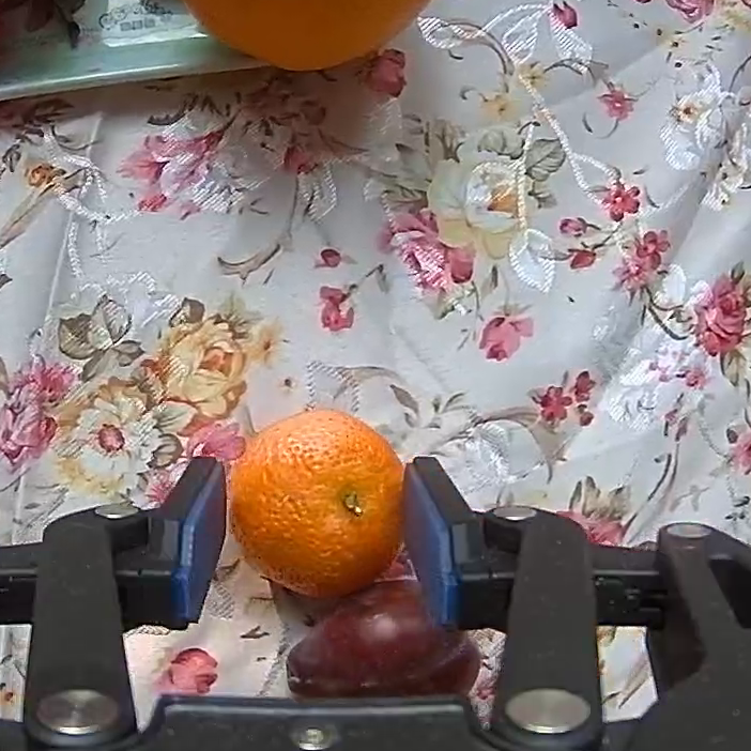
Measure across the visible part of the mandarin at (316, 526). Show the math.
Real span ≈ 4.0 cm
Edge pixels: (316, 410), (316, 596)
Span in the image = 596 − 410 = 186 px
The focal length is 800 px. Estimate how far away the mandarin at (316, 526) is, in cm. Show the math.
Distance from the camera = focal length × real span / span in the image = 800 × 4.0 / 186 = 17.2 cm
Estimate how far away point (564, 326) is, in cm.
19.8
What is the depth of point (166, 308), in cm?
19.1
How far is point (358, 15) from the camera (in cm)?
16.5
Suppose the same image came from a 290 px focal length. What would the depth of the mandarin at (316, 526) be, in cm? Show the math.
Distance from the camera = focal length × real span / span in the image = 290 × 4.0 / 186 = 6.2 cm
